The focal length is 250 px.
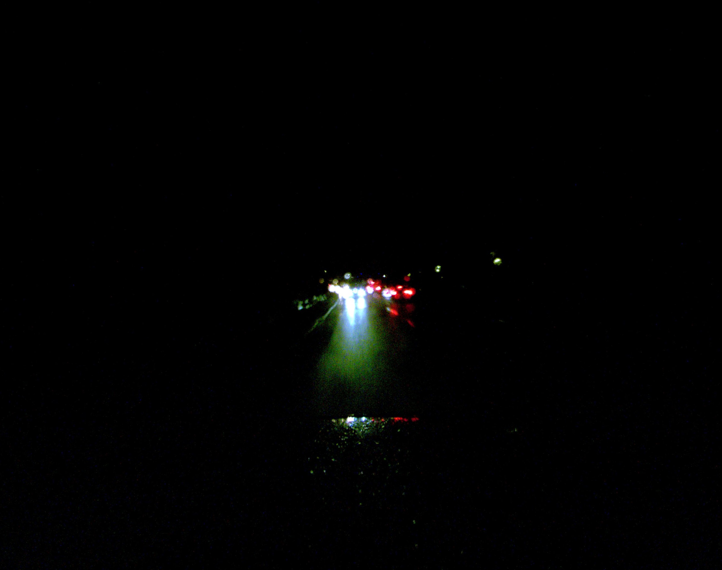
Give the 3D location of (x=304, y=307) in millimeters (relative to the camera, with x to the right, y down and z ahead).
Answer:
(-3577, 1238, 15527)

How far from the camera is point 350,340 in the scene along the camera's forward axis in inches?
304

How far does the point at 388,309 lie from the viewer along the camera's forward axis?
1567 centimetres

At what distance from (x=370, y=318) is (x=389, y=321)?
201cm

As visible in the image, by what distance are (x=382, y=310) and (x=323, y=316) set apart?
164 inches

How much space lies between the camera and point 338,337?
27.7ft

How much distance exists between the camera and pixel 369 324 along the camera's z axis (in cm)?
1018

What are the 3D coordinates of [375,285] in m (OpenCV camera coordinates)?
(2.20, -0.39, 42.66)

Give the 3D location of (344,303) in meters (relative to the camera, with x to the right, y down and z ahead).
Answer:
(-1.64, 1.46, 23.73)

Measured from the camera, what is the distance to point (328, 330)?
9.69 m

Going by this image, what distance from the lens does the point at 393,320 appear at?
36.0ft

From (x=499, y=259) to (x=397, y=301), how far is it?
53.2m

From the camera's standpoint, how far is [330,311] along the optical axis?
15745 millimetres

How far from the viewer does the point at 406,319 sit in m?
11.0

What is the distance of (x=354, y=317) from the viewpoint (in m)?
13.2
